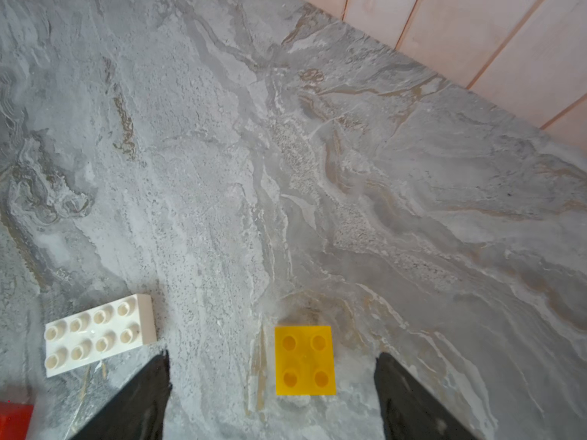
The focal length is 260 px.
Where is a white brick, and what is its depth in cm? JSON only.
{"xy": [98, 336], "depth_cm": 17.0}
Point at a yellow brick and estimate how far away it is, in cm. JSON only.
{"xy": [305, 359], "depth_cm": 13.5}
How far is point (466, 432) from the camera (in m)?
0.061
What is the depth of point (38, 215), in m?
0.219
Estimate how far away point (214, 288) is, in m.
0.192
